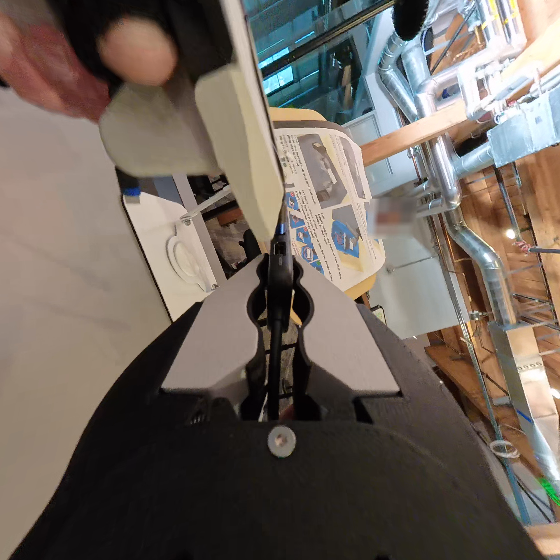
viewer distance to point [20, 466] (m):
0.15
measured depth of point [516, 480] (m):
4.26
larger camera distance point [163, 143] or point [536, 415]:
point [536, 415]
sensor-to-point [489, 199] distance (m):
3.34
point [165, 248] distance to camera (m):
0.37
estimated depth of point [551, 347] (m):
3.15
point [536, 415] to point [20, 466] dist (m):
4.34
